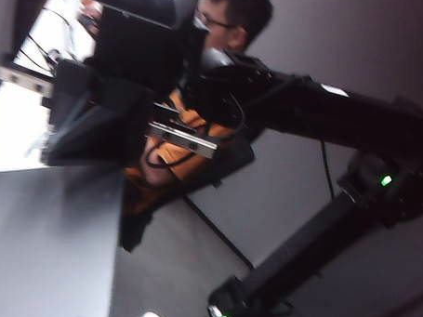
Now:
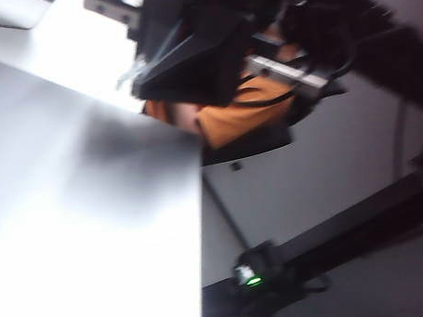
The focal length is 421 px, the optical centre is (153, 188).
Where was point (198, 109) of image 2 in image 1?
[159, 147]
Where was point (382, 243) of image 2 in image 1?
[333, 256]
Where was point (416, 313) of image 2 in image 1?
[419, 287]
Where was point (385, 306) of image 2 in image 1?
[388, 286]
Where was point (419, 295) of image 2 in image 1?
[418, 268]
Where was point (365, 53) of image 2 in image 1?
[263, 109]
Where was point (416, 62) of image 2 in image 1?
[310, 106]
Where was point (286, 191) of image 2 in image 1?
[268, 196]
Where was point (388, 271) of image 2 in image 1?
[383, 252]
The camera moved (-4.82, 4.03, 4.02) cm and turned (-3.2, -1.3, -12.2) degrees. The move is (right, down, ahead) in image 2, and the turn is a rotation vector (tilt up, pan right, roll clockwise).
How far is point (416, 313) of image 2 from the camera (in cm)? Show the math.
Same point in image 1: (419, 287)
Lens distortion: small
Without the rotation = (419, 287) rotated by (3.2, 1.3, 12.2) degrees = (404, 318)
Parallax in x = 404 - 416 = -12 px
Pixels from centre = 404 - 153 = 251 px
Depth = (focal length × move right - pixels from centre × move ahead) / parallax = (421 × (-4.82) - 251 × 4.02) / (-12) = (-2029.22 - 1009.02) / (-12) = -3038.24 / (-12) = 253.2 cm
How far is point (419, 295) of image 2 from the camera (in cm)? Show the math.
Same point in image 1: (418, 268)
Lens distortion: small
Without the rotation = (418, 268) rotated by (3.2, 1.3, 12.2) degrees = (407, 300)
Parallax in x = 407 - 419 = -12 px
Pixels from centre = 407 - 153 = 254 px
Depth = (focal length × move right - pixels from centre × move ahead) / parallax = (421 × (-4.82) - 254 × 4.02) / (-12) = (-2029.22 - 1021.08) / (-12) = -3050.3 / (-12) = 254.2 cm
